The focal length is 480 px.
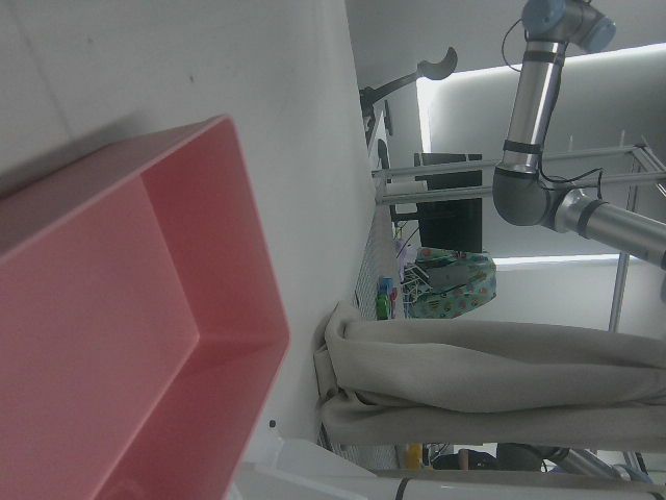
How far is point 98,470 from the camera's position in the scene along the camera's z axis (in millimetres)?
364

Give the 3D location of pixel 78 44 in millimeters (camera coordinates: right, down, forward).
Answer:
(-198, -157, 370)

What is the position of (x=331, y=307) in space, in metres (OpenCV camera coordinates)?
(-0.009, 0.129, 1.030)

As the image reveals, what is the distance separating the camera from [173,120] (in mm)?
491

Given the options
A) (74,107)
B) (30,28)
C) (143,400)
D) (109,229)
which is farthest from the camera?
(143,400)

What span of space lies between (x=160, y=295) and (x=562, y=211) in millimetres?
940

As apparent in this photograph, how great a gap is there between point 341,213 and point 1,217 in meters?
0.953

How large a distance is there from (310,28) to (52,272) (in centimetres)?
84.2

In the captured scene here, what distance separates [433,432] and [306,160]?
55.0cm

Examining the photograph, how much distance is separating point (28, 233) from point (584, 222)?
109.8cm

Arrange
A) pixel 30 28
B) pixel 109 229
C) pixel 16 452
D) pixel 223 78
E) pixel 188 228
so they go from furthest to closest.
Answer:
pixel 223 78 > pixel 188 228 > pixel 109 229 > pixel 30 28 > pixel 16 452

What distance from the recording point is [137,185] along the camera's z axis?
16.80 inches

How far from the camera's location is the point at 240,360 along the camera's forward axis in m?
0.476

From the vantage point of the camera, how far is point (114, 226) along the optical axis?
397 mm

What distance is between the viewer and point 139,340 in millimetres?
420

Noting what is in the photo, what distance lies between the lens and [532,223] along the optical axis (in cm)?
112.1

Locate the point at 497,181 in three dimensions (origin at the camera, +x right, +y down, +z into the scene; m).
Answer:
(0.368, -0.149, 1.086)

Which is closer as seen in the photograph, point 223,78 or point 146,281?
point 146,281

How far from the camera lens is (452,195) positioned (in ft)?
5.225

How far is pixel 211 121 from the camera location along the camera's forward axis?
1.208ft

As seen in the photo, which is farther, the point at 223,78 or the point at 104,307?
the point at 223,78

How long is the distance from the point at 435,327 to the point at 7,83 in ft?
2.574
